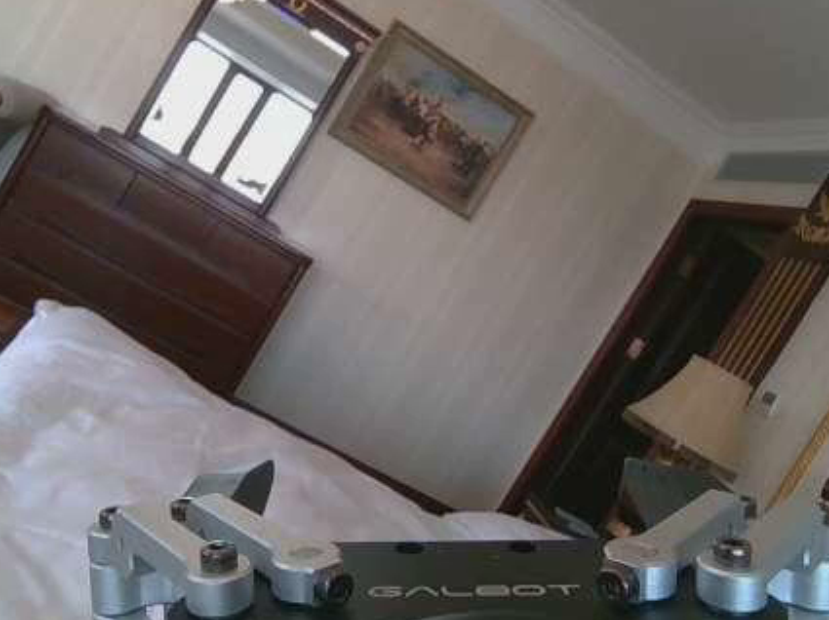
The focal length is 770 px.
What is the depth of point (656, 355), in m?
3.752
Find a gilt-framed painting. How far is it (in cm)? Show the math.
Pixel: (420, 114)
Endpoints: (360, 74), (503, 165)
Apparent size = sqrt((503 - 360)^2 + (165 - 74)^2) = 169 px
Physical size ≈ 79.0 cm
Depth = focal length * physical size / apparent size = 770 * 79.0 / 169 = 359.9 cm
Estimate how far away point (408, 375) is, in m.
3.745
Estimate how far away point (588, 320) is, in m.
3.898
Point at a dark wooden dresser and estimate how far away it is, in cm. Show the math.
Pixel: (90, 225)
Endpoints: (4, 183), (268, 332)
Apparent size = sqrt((268 - 4)^2 + (332 - 183)^2) = 303 px
Physical size ≈ 110.8 cm
Depth = focal length * physical size / apparent size = 770 * 110.8 / 303 = 281.6 cm
